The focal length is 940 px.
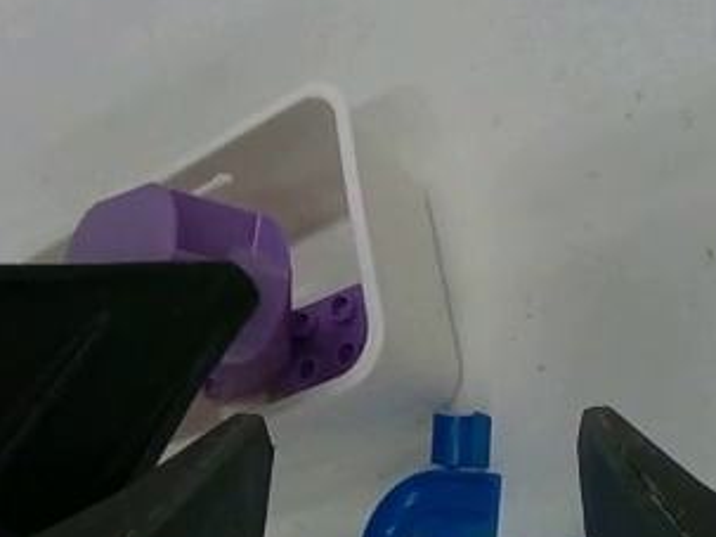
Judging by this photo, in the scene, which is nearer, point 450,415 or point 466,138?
point 450,415

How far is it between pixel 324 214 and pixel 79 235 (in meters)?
0.118

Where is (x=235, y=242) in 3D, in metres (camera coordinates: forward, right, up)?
(0.224, -0.028, 0.006)

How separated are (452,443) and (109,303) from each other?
0.127 meters

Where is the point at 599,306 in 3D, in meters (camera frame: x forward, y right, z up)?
(0.275, 0.073, -0.011)

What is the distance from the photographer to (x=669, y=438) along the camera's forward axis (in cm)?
25.0

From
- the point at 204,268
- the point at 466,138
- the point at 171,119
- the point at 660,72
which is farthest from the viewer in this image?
the point at 171,119

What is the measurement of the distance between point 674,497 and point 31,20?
50.3cm

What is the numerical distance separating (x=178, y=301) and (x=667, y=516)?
12.9cm

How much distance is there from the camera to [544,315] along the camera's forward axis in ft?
0.934

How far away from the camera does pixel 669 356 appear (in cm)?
25.7

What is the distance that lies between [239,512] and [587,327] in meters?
0.169

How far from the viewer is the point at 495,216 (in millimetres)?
307

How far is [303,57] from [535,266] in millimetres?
149

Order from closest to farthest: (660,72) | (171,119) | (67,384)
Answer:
(67,384)
(660,72)
(171,119)

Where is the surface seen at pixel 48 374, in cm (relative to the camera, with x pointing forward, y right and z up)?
(18.1, -5.8, -2.0)

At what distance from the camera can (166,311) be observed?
0.199 meters

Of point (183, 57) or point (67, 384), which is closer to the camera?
point (67, 384)

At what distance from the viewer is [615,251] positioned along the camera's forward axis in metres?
0.277

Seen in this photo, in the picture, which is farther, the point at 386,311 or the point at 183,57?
the point at 183,57

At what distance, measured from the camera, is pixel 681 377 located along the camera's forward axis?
0.253 m

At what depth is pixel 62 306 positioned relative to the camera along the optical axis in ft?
0.608

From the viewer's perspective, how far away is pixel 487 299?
0.299 m
